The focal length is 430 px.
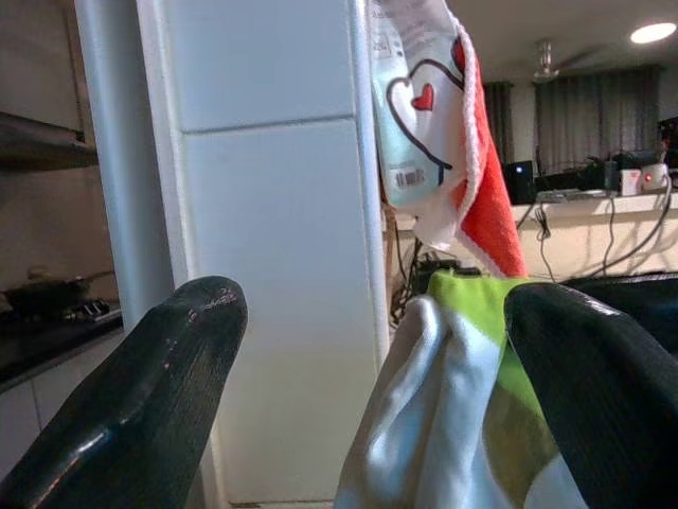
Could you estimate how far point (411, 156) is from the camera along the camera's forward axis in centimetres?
40.3

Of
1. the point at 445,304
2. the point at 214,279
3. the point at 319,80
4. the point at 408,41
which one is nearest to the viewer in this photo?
the point at 214,279

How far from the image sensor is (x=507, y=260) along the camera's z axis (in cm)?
43.1

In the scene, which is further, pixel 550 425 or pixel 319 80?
pixel 319 80

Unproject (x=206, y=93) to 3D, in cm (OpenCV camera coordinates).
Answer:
(-9.5, -11.3, 30.0)

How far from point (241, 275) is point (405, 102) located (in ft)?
0.718

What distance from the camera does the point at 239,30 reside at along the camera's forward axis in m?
0.293

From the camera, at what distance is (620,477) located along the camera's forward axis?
0.065m

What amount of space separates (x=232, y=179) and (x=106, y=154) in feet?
0.304

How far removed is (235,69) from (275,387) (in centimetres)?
23.2

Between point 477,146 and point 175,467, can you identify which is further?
point 477,146

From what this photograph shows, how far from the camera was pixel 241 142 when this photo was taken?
30.4 centimetres

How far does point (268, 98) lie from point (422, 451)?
0.247 metres

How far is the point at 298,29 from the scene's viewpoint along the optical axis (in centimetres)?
29.3

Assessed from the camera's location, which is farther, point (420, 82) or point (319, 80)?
point (420, 82)

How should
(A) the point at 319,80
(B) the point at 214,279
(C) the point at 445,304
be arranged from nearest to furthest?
(B) the point at 214,279 → (C) the point at 445,304 → (A) the point at 319,80

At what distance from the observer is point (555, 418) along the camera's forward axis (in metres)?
0.080

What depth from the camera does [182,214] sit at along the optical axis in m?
0.312

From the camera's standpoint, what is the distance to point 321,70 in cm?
29.6

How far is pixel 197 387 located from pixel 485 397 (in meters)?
0.103

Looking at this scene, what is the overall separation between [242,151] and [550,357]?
0.870 feet

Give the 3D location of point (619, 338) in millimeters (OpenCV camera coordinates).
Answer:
(46, 14, 70)

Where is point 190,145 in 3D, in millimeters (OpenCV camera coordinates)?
(-108, -78, 306)
